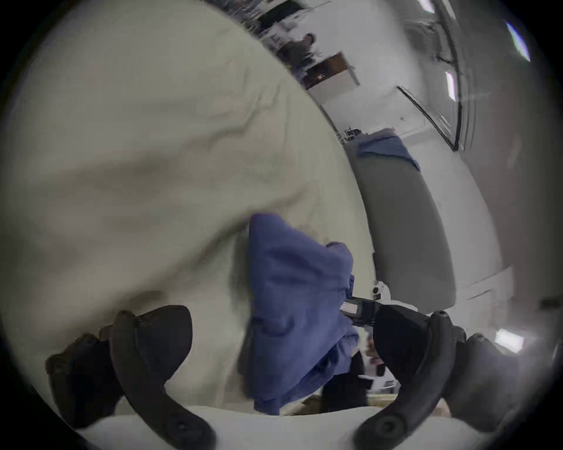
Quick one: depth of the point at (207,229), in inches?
That's 4.9 inches.
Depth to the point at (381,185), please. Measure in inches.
40.8 inches or so.
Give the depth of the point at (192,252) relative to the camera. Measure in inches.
It's roughly 4.3 inches from the lens.
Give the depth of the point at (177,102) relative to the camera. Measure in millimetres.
Estimated at 122 millimetres.
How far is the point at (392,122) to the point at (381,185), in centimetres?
About 829.9 centimetres.
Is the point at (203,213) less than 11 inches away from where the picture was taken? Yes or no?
Yes.
